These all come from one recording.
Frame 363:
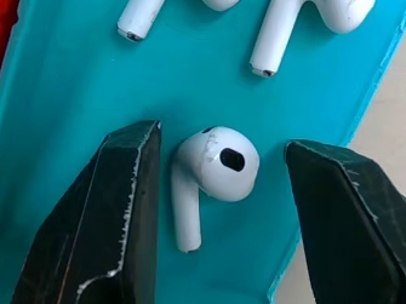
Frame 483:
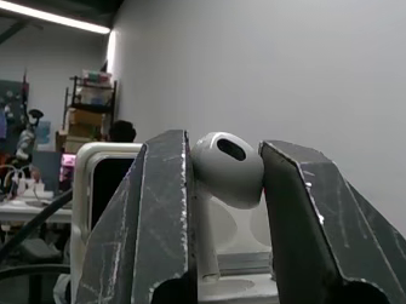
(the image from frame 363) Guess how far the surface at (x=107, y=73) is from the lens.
0.096 meters.
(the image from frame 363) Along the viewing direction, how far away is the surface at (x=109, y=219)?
0.068 meters.
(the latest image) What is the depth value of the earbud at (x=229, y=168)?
0.090 meters.
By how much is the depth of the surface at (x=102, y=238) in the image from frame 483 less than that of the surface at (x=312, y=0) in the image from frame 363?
0.026 meters.
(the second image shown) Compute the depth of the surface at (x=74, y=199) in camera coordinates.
0.186 meters.
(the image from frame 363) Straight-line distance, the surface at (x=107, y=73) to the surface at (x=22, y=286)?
0.047 meters.
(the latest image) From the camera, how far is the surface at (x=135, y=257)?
0.062 meters.
